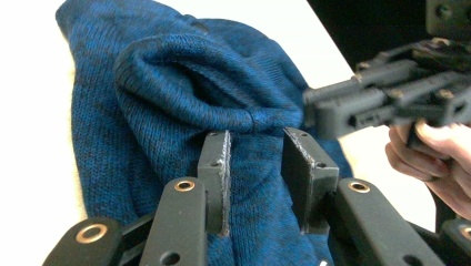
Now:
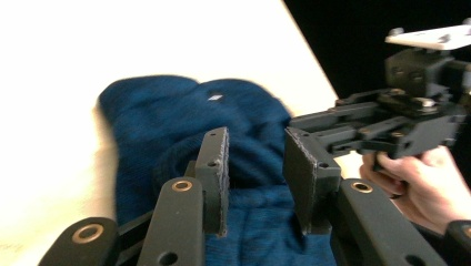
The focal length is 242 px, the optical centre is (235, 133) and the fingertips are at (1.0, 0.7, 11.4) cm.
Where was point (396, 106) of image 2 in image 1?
[442, 61]
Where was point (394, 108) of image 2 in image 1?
[440, 62]
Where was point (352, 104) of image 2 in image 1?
[381, 67]
